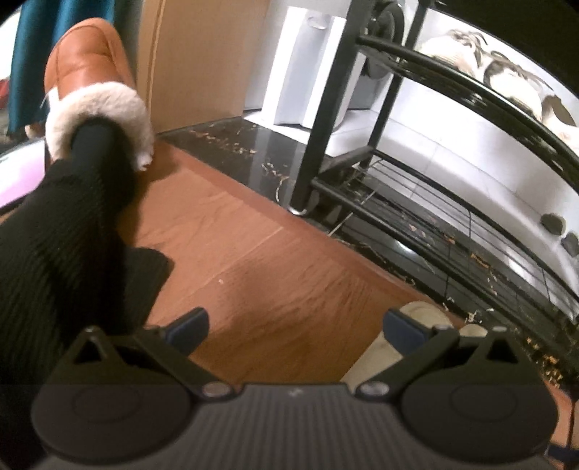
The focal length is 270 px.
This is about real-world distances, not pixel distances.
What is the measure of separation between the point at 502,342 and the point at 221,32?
2.126 ft

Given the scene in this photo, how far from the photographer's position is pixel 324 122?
0.293 metres

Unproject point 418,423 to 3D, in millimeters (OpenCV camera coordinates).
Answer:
(26, 37, 43)

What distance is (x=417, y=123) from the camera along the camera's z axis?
1328mm

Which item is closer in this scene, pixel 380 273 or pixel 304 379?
pixel 304 379

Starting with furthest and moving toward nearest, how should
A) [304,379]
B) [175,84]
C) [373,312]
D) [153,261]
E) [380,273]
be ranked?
1. [175,84]
2. [380,273]
3. [373,312]
4. [153,261]
5. [304,379]

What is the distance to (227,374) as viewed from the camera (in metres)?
0.188

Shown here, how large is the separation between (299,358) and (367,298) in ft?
0.368

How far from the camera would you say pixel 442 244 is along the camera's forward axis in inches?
16.91

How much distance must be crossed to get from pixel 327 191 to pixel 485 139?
1.422m

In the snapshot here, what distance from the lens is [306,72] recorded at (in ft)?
1.905

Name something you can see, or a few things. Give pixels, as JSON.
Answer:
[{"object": "fur-lined boot", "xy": [91, 90]}]

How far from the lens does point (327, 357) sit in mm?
222

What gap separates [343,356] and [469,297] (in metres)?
0.247

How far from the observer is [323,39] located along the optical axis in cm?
51.4

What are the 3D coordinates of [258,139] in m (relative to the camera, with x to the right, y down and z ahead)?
(-0.077, -0.240, 0.560)

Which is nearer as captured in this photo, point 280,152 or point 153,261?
point 153,261

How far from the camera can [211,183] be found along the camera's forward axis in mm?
377
